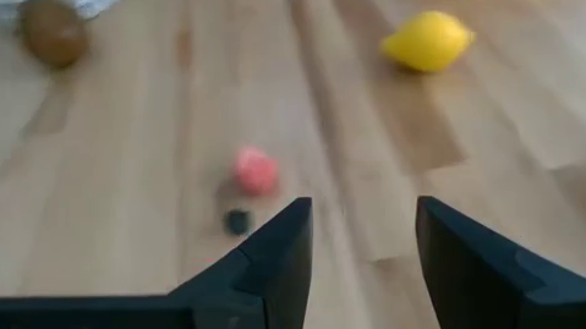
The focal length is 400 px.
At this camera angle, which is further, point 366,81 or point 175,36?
point 175,36

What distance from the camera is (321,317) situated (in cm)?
20.3

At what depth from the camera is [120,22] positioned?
15.82 inches

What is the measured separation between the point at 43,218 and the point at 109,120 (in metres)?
0.085

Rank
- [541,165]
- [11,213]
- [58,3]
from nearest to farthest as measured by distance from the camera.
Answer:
[541,165] < [11,213] < [58,3]

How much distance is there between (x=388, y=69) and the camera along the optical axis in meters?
0.311

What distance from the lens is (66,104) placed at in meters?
0.334

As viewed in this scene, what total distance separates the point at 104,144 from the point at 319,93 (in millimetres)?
161

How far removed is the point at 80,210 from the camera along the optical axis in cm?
26.6

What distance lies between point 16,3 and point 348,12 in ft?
0.964

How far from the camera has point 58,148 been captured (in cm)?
30.4

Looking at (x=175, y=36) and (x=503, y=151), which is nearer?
(x=503, y=151)

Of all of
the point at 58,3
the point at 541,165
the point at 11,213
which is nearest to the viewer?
the point at 541,165

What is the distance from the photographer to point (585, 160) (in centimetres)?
23.5

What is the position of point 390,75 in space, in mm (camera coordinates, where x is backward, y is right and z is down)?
(-307, 78, -70)

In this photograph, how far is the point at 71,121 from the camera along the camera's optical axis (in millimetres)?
320

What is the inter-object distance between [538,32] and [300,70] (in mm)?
206

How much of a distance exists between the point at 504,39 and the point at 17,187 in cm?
38.1

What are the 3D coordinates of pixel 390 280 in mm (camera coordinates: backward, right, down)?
(-209, 52, 61)

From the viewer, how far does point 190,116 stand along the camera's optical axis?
12.10 inches

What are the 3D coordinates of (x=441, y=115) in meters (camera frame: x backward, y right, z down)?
(-0.274, 0.105, -0.035)

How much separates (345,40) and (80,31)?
8.94 inches
